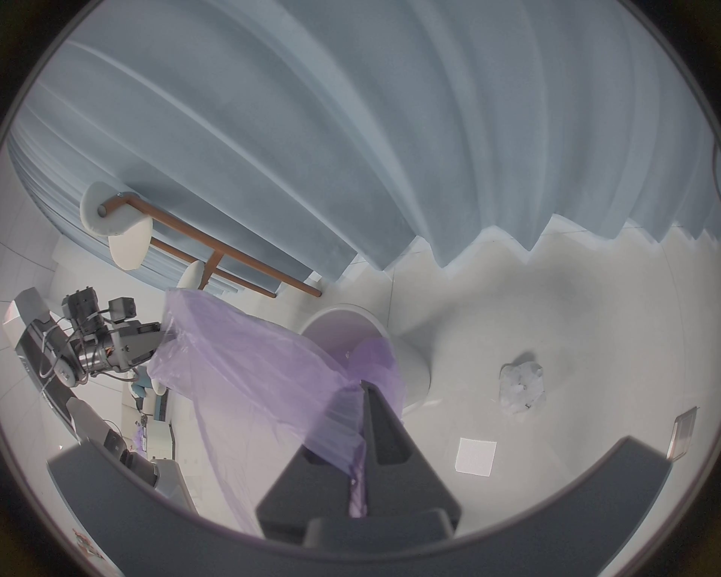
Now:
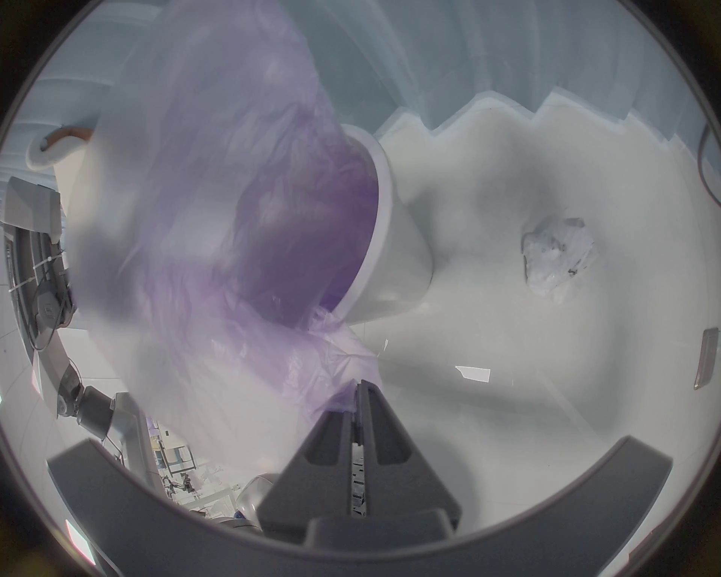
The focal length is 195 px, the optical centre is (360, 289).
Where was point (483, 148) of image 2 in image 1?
[481, 284]
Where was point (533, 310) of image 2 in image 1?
[502, 421]
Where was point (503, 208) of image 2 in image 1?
[489, 340]
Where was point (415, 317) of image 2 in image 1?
[414, 416]
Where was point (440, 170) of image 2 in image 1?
[445, 301]
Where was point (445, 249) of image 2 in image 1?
[442, 369]
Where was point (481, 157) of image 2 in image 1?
[478, 293]
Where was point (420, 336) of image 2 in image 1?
[416, 431]
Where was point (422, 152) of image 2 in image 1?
[432, 281]
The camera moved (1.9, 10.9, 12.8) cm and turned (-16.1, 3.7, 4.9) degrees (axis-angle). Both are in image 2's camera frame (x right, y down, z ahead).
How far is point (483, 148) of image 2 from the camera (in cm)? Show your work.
Same point in image 1: (481, 284)
Lens distortion: too large to triangulate
Depth ≈ 26.9 cm
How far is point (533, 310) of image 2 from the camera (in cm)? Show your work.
Same point in image 1: (502, 421)
Lens distortion: too large to triangulate
Depth ≈ 22.4 cm
